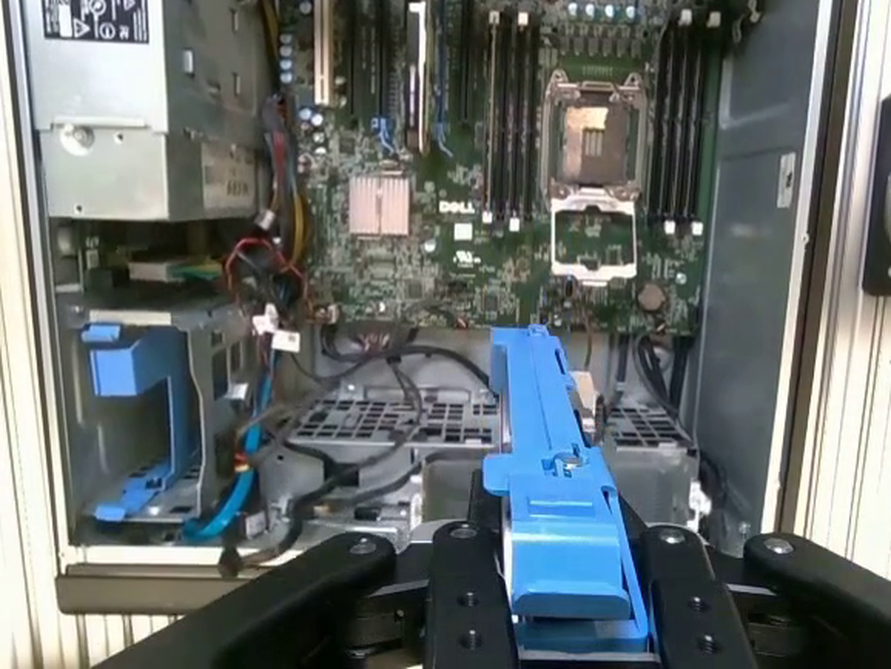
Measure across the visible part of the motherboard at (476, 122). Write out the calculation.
Real size ~ 31.2 cm
Edge pixels: (294, 115), (714, 132)
Size in pixels = sqrt((714 - 294)**2 + (132 - 115)**2) = 420 px
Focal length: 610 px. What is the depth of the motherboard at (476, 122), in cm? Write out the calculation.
Depth = focal length * real size / size in pixels = 610 * 31.2 / 420 = 45.3 cm
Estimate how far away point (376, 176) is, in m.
0.450
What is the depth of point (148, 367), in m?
0.348
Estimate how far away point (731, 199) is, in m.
0.424
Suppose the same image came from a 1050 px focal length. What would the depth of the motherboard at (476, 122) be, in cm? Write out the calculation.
Depth = focal length * real size / size in pixels = 1050 * 31.2 / 420 = 78.0 cm
